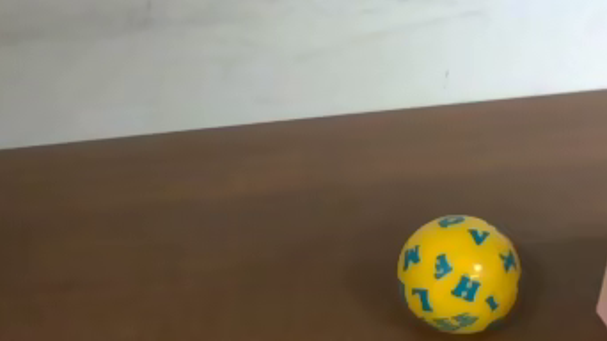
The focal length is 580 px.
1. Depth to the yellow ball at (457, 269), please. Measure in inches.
12.4
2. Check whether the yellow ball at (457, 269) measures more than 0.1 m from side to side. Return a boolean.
False
